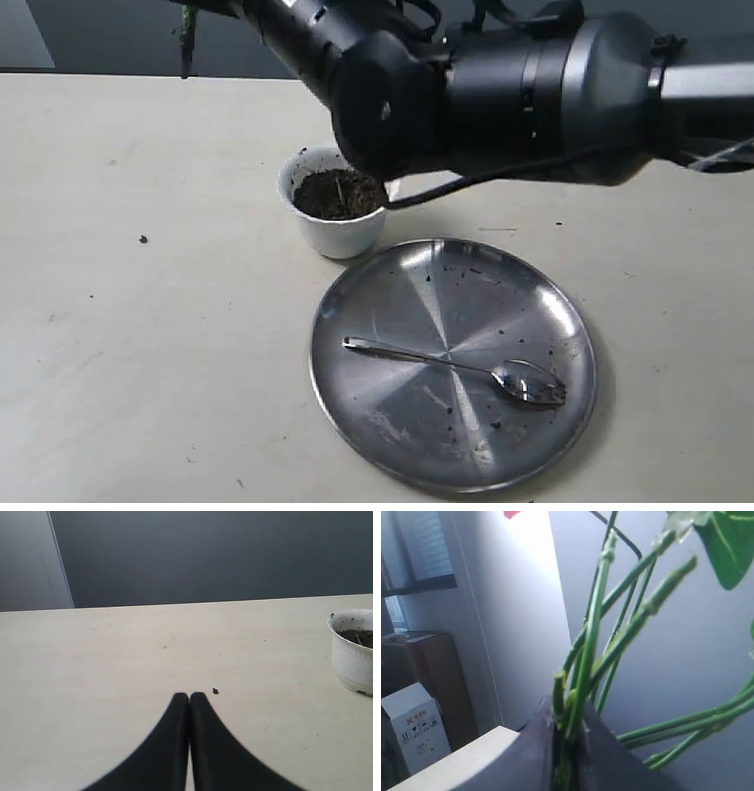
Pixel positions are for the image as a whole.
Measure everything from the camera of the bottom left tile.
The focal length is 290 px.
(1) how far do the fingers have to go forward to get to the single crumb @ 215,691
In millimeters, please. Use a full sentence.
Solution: The forward offset of the single crumb @ 215,691 from the gripper's fingertips along the approach axis is 269 millimeters.
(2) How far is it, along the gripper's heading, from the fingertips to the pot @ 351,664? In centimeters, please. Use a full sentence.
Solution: In the pointing direction, the distance still to close between the jaws and the pot @ 351,664 is 26 centimeters.
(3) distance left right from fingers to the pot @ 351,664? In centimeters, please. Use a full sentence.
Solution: I need to move sideways to line up with the pot @ 351,664, and the move is 23 centimeters to the right.
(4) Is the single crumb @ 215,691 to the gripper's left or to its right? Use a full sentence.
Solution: To center on the single crumb @ 215,691, the arm must translate right.
